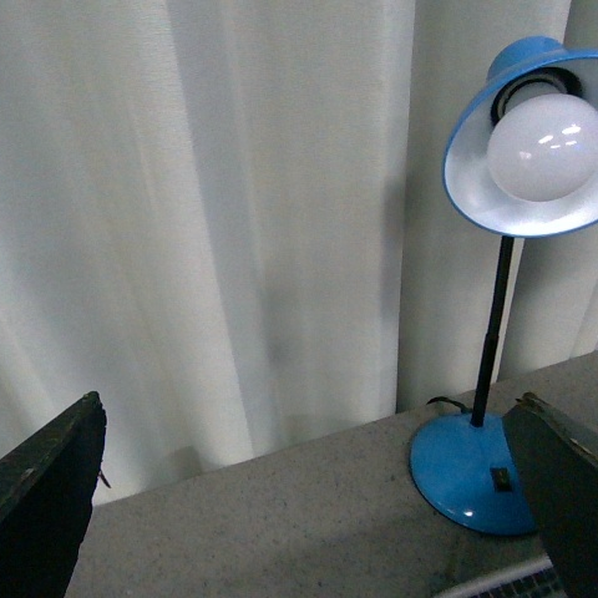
The horizontal offset in the image from the tool tip to the blue desk lamp is 154 millimeters right.
The up/down move of the end effector in its own frame that lines it up with the blue desk lamp is 8 millimeters up.
